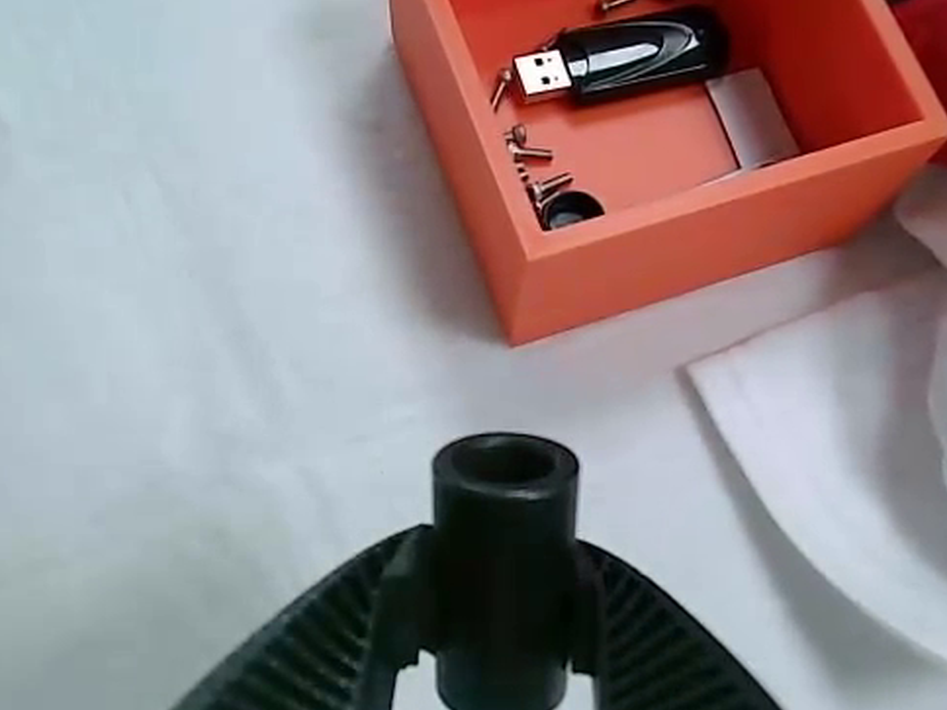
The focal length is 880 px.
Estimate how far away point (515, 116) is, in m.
0.25
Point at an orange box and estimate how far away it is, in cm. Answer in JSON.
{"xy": [679, 229], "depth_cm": 19.5}
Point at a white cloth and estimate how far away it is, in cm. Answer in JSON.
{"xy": [936, 433], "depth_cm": 21.3}
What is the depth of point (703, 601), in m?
0.22
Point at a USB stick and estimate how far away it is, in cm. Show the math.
Pixel: (676, 47)
Edges: (516, 79), (727, 37)
Size in the image = √((727 − 516)² + (79 − 37)²) = 215 px
True size ≈ 6.1 cm
Depth = focal length × true size / size in the image = 880 × 6.1 / 215 = 25.0 cm
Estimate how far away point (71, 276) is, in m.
0.23
